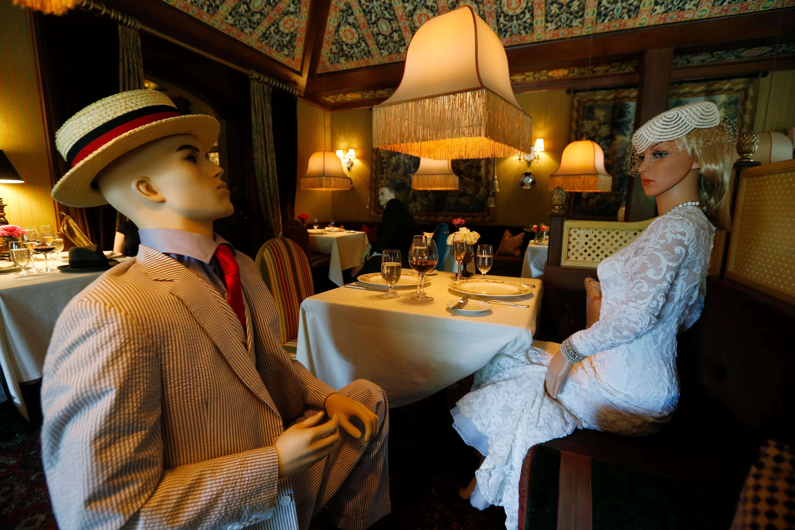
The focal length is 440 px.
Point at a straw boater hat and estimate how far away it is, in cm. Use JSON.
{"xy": [119, 137], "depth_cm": 85.9}
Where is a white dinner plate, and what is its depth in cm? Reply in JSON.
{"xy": [490, 288], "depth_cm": 173.8}
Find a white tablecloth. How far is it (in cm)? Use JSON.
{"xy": [407, 338], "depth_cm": 147.7}
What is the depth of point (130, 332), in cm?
77.7
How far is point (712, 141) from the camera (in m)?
1.210
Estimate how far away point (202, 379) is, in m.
0.857
